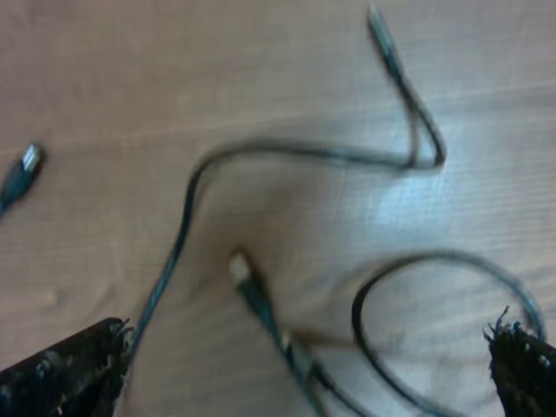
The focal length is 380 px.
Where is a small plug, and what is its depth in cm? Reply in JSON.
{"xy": [26, 169], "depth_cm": 24.2}
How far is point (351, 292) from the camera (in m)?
0.232
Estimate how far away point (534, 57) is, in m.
0.225
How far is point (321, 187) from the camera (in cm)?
23.3
